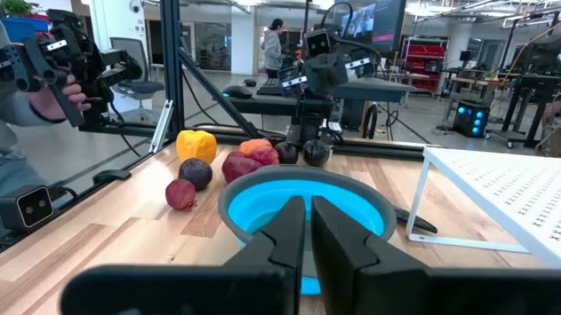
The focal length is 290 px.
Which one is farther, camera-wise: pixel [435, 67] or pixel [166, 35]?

pixel [435, 67]

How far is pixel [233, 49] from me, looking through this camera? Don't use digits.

four hundred forty centimetres

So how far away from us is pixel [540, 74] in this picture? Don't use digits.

three hundred sixty-four centimetres

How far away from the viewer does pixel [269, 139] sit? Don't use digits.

seventy-six centimetres

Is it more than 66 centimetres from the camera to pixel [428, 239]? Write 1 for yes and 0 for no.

0

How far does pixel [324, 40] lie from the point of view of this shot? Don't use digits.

fifty-six centimetres

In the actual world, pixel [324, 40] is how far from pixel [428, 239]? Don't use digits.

thirty-nine centimetres

